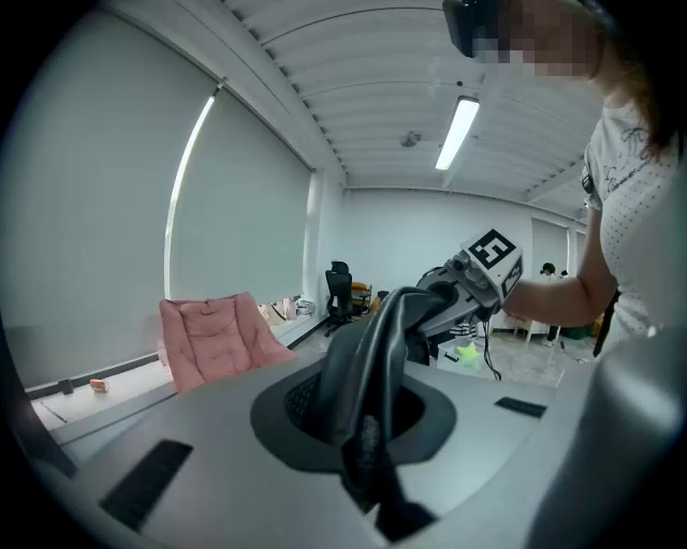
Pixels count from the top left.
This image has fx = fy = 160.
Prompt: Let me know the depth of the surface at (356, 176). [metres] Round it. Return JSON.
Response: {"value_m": 3.3}

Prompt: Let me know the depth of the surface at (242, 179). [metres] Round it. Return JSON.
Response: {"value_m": 1.2}

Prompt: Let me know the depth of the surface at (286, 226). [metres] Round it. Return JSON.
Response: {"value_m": 2.0}

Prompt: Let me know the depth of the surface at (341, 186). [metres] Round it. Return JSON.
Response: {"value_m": 3.3}

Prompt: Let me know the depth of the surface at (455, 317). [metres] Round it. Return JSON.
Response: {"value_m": 0.2}

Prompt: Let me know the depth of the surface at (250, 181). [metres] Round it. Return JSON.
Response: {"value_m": 1.3}

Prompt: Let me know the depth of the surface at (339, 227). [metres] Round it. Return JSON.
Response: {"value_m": 3.4}

